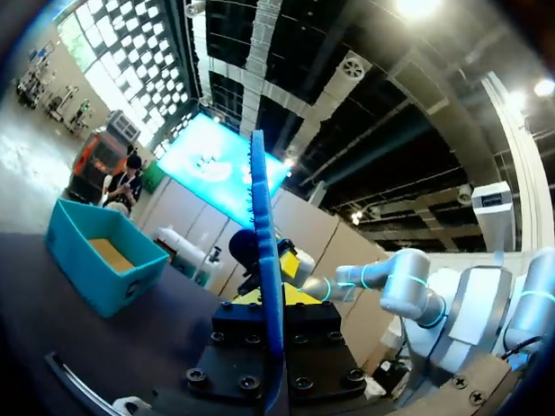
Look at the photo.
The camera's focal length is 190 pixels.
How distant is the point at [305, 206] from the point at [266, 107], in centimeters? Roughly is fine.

459 cm.

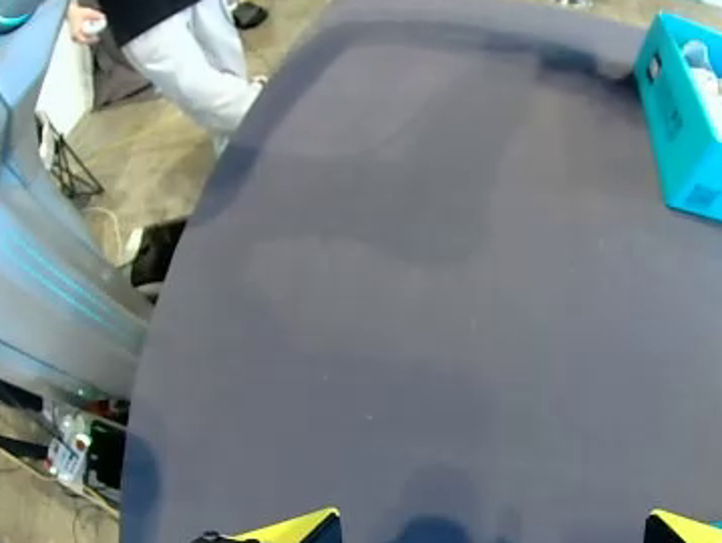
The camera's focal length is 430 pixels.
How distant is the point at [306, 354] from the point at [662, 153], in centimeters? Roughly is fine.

54 cm.

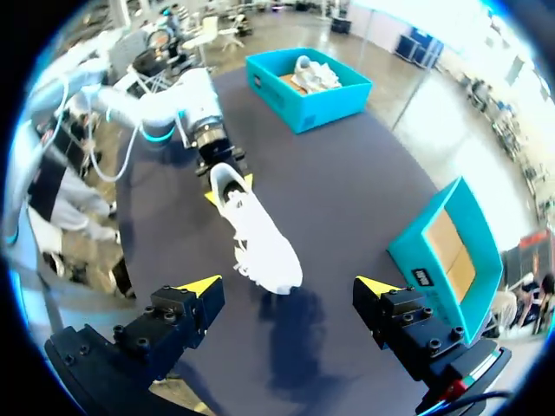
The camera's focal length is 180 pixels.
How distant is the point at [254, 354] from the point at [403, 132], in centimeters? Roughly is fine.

229 cm.

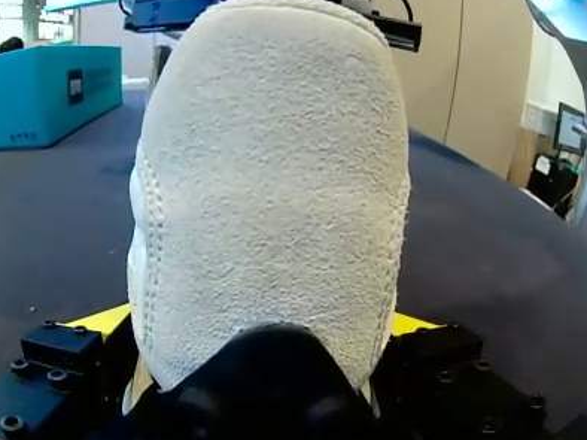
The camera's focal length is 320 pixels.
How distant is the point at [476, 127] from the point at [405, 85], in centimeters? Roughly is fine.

78 cm.

